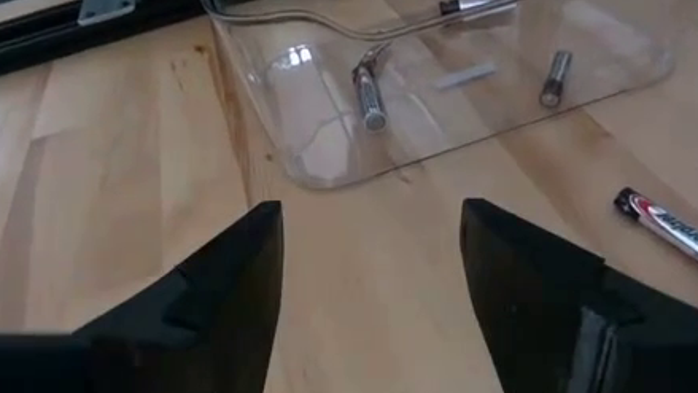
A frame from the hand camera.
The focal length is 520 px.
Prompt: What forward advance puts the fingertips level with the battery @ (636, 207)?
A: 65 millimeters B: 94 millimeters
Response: B

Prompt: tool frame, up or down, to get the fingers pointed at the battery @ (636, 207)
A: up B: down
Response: B

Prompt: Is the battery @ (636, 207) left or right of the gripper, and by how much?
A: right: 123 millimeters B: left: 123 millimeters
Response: A

